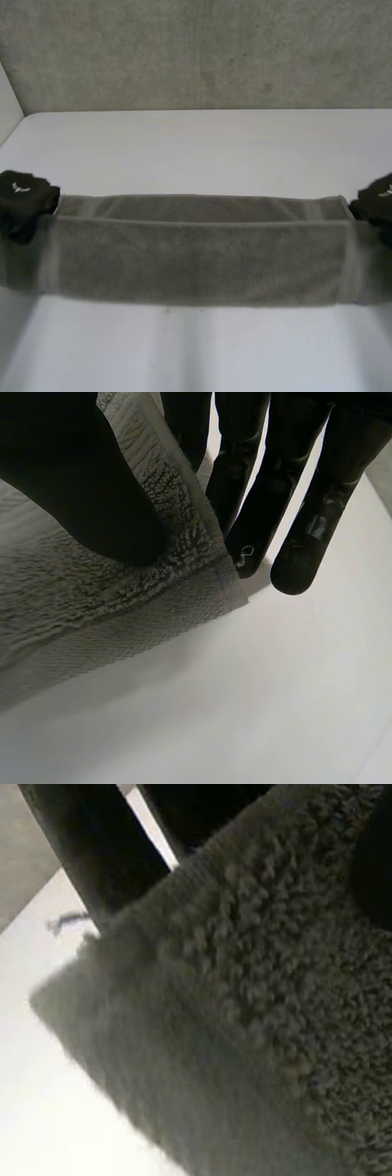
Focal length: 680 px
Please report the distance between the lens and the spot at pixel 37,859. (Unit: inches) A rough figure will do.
Somewhere near 27 inches.
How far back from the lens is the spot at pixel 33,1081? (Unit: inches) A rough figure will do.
Approximately 21 inches.
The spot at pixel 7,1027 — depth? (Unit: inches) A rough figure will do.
I'd say 23 inches.
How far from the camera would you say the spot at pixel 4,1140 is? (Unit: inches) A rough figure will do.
19 inches, roughly.
